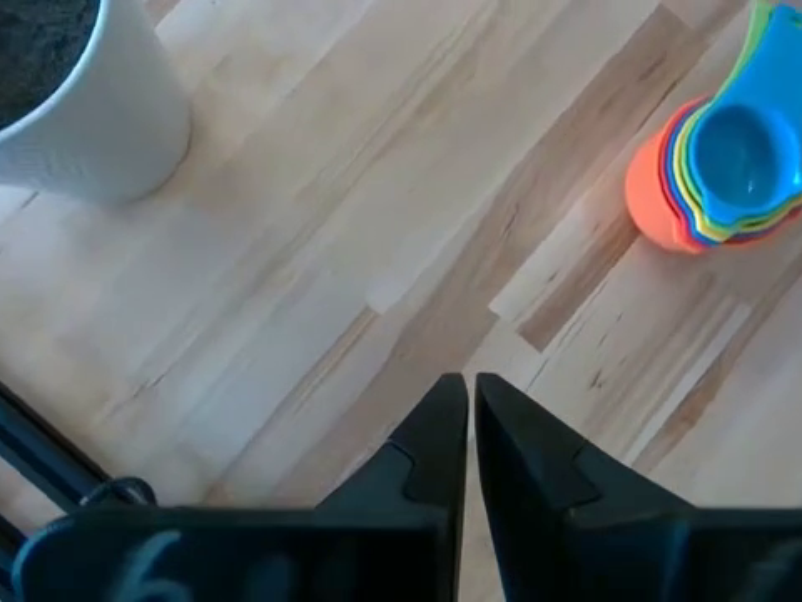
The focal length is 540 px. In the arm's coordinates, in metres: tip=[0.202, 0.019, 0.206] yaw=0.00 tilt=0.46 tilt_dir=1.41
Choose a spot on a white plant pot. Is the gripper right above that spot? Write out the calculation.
White plant pot: at (20, 92)
Where the gripper would land: (414, 375)
Offset right in the image: about -0.160 m
Offset up in the image: about 0.113 m
Image right, in the arm's axes = (cos(yaw), sin(yaw)) = (cos(0.00), sin(0.00)) = (1.000, 0.000)
Image up, in the arm's axes = (-sin(yaw), cos(yaw)) = (0.000, 1.000)
Move = offset right * image right + offset up * image up = -0.160 * (1.000, 0.000) + 0.113 * (0.000, 1.000) = (-0.160, 0.113) m
New position = tip + move = (0.202, 0.019) + (-0.160, 0.113) = (0.042, 0.132) m
Length of the move = sqrt((-0.160)^2 + 0.113^2) = 0.196 m
Lined up (within 0.02 m)? 0.196 >= 0.02, so no
